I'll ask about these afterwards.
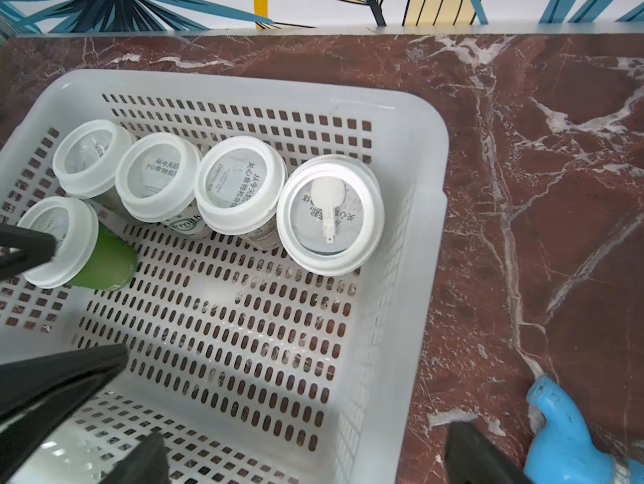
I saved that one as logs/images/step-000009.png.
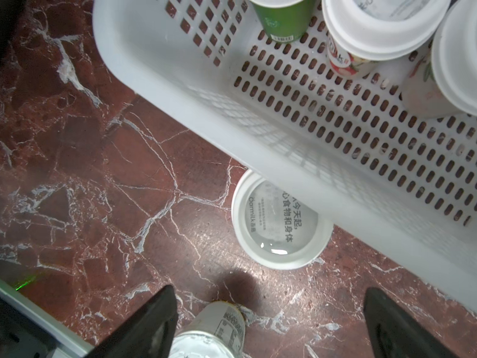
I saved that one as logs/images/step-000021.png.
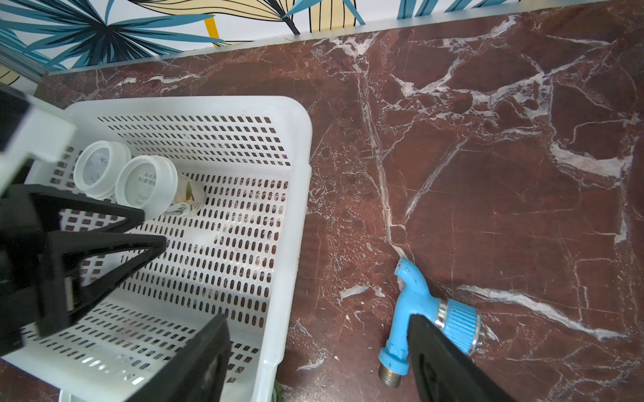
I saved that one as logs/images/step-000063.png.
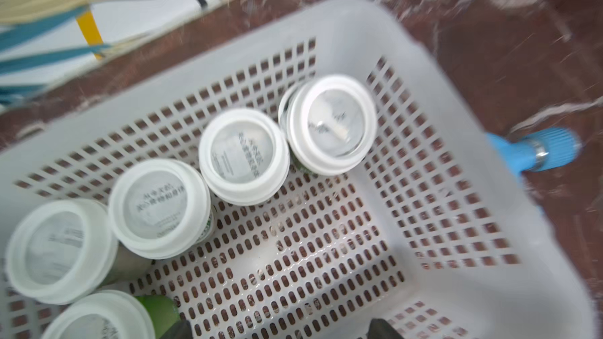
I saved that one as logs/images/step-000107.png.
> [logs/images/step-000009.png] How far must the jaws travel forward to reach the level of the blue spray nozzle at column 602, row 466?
5.7cm
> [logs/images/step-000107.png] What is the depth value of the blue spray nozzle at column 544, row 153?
22.0cm
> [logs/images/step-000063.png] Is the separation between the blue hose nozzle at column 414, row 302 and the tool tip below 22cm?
yes
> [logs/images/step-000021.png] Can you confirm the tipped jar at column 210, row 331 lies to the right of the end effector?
no
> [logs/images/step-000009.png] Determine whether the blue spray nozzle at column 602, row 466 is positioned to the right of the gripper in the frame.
yes
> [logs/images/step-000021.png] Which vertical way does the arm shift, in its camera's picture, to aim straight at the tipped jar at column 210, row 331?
down
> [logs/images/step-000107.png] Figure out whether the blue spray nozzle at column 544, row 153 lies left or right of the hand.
right
